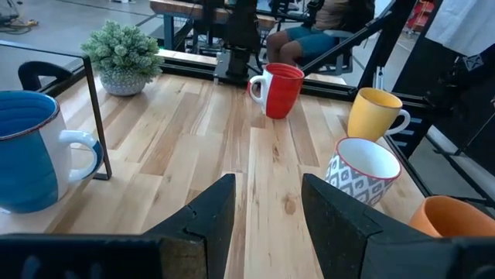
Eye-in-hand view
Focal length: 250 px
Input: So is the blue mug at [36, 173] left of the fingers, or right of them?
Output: left
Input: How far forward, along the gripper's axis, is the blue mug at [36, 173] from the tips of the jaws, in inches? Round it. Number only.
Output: 4
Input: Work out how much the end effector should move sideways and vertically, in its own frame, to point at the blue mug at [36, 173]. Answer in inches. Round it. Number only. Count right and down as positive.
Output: (-8, 2)
